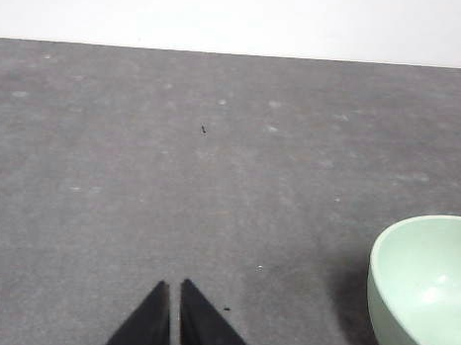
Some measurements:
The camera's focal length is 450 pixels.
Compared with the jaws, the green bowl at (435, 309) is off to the right.
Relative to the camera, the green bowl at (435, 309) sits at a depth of 27.2 cm.
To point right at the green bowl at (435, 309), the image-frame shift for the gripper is down.
